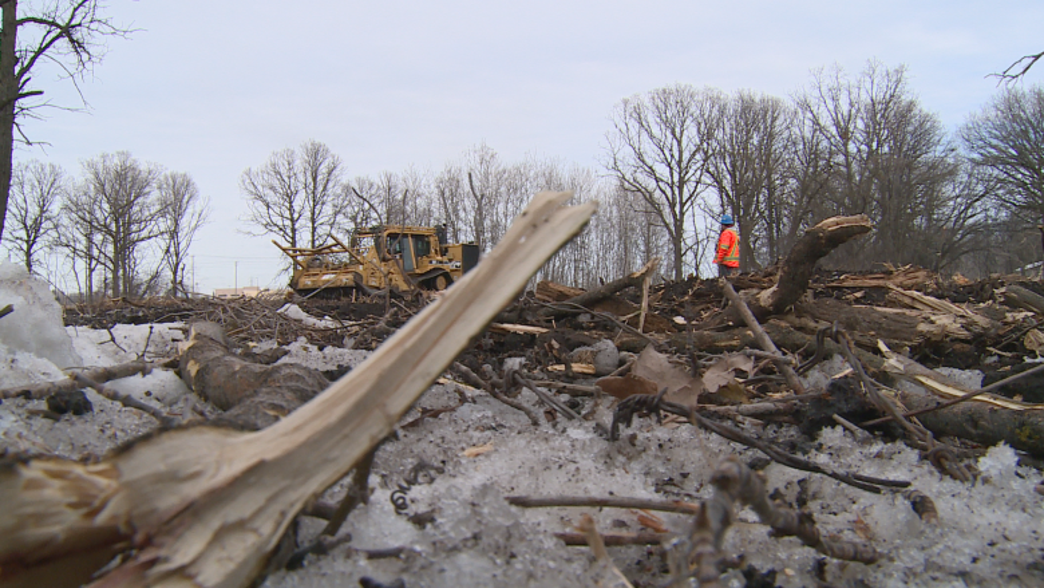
Out of the splintered log at <244, 381> and the surface at <192, 469>, closest to the camera is the surface at <192, 469>.
Depth-wise, of the surface at <846, 397> and the surface at <3, 470>, the nearer is the surface at <3, 470>.
The z-distance from the camera to the surface at <256, 465> is 116.8 cm.
